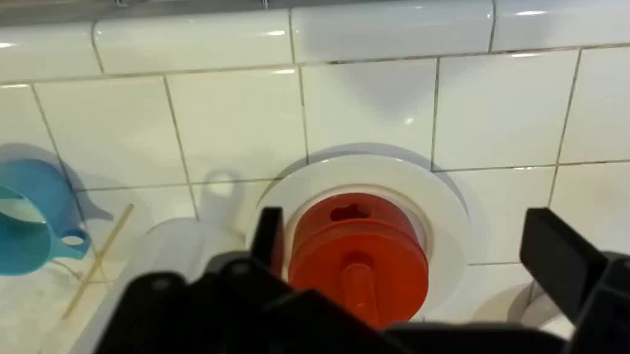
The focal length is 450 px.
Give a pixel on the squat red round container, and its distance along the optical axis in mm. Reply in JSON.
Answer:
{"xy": [356, 246], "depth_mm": 350}

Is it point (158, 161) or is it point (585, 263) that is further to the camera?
point (158, 161)

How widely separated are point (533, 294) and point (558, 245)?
0.385 meters

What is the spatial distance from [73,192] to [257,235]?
1.172ft

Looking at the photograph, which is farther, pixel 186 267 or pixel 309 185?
pixel 309 185

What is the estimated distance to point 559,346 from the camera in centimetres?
8.6

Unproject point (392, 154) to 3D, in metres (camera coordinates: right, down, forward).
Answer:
(0.069, -0.020, 0.398)

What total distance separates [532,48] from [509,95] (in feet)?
0.132

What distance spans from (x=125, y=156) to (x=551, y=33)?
0.370 metres

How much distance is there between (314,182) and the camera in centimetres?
39.4

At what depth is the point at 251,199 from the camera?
16.77 inches

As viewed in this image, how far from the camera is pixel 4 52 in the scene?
36.2 cm

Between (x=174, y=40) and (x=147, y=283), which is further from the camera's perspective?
(x=174, y=40)

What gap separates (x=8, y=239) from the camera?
41.2cm

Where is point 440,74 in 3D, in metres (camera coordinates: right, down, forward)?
(0.102, -0.083, 0.363)

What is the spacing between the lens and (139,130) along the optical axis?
393 mm

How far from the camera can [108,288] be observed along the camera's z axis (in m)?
0.483

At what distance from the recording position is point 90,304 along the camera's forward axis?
49.5 cm
